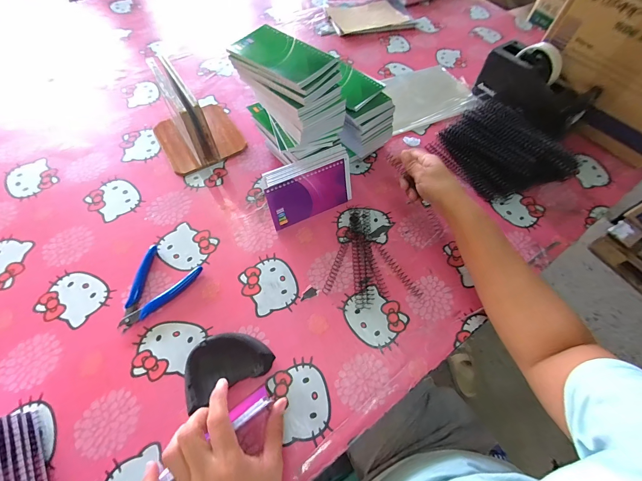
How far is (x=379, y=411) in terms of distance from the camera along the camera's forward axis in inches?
14.00

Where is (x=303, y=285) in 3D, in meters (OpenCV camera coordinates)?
(-0.025, 0.065, 0.430)

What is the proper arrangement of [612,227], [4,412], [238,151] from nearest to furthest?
[4,412], [238,151], [612,227]

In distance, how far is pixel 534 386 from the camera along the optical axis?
13.38 inches

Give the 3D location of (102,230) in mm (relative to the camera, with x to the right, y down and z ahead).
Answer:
(-336, -15, 461)

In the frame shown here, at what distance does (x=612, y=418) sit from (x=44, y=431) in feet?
1.766

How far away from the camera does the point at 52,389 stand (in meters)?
0.357

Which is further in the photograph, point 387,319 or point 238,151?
point 238,151

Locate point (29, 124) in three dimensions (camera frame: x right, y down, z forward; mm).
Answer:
(-550, -220, 565)

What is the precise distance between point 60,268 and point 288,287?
0.325 meters

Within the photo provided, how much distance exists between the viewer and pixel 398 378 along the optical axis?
375 millimetres

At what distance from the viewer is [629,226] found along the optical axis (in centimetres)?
135.6

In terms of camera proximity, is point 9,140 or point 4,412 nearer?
point 4,412

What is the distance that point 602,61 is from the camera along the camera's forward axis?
0.547 m

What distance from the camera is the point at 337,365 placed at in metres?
0.380

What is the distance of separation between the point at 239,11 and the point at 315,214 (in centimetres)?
71.3

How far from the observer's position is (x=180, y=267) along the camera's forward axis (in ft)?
1.427

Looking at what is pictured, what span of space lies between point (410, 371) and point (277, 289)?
0.205 metres

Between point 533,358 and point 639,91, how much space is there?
49.3 centimetres

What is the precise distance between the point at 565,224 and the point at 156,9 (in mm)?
1075

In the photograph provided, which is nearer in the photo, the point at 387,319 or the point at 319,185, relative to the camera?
the point at 387,319

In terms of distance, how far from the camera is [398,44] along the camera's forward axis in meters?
0.748

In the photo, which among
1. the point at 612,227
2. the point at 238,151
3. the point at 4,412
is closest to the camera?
the point at 4,412
